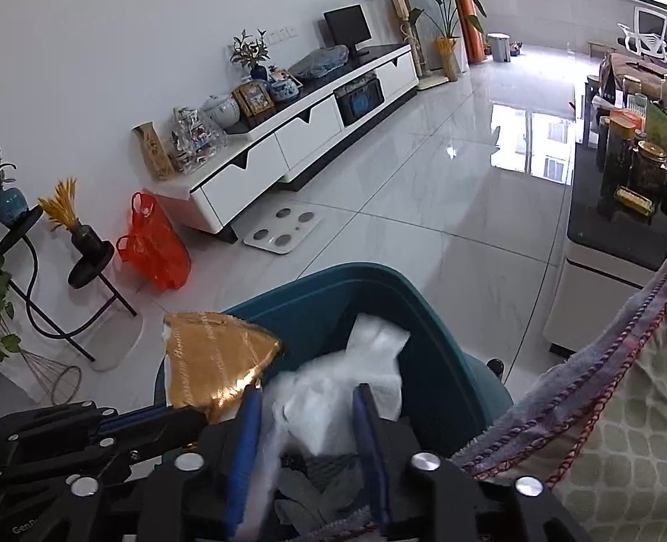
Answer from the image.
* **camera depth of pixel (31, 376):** 1055 mm.
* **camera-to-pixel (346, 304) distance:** 278 mm.
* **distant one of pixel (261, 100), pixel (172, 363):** Pixel (261, 100).
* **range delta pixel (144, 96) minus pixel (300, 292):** 970 mm.
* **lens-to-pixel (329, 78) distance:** 1716 mm.
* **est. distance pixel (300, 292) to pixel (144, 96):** 1471 mm.
